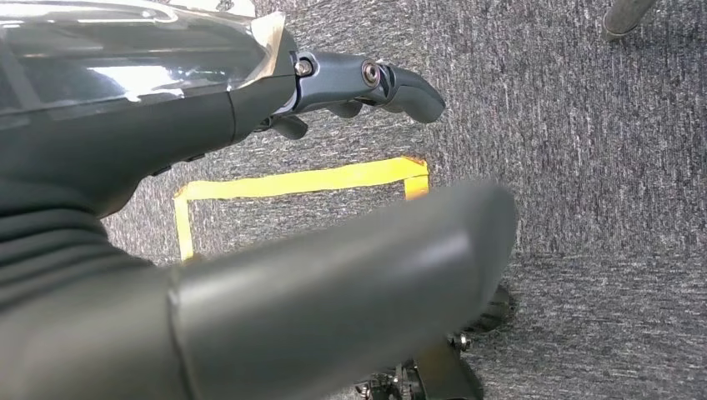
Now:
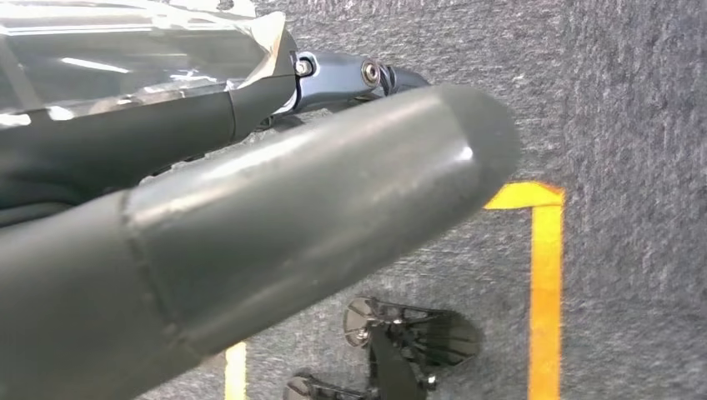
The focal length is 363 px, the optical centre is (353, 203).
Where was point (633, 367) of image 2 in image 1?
[678, 300]
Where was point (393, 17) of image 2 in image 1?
out of view
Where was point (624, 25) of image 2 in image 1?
out of view
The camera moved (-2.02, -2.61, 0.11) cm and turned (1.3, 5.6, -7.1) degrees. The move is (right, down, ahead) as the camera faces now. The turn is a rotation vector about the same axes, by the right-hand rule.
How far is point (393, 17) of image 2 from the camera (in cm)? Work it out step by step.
Same point in image 1: out of view, so can't triangulate
Depth by eye: about 33.9 cm
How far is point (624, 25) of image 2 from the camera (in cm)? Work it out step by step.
Same point in image 1: out of view, so can't triangulate
Depth by eye: about 29.0 cm
